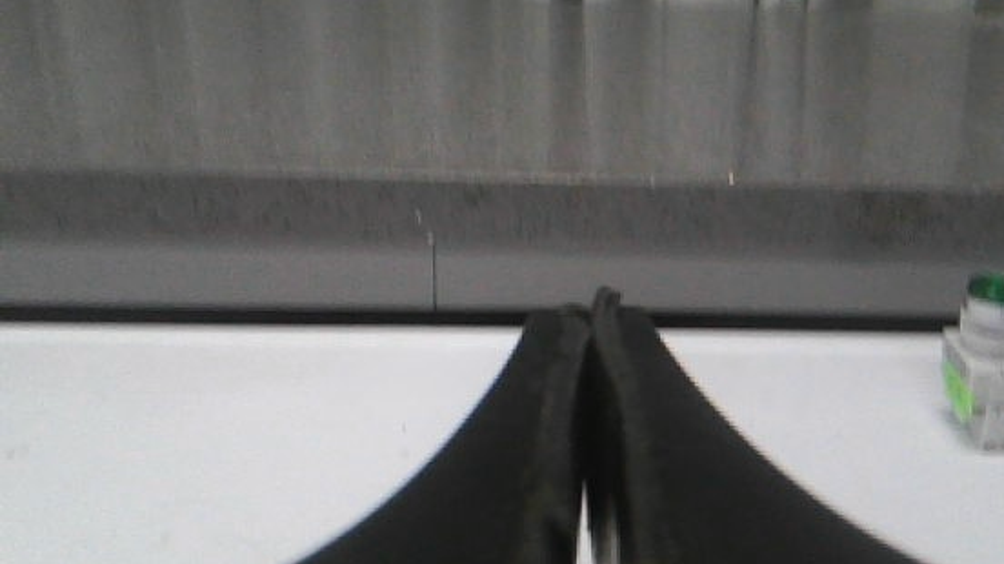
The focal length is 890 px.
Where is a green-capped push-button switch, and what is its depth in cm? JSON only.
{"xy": [988, 362], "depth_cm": 43.6}
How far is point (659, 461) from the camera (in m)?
0.080
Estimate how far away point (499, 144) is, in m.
0.574
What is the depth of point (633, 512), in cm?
7.2
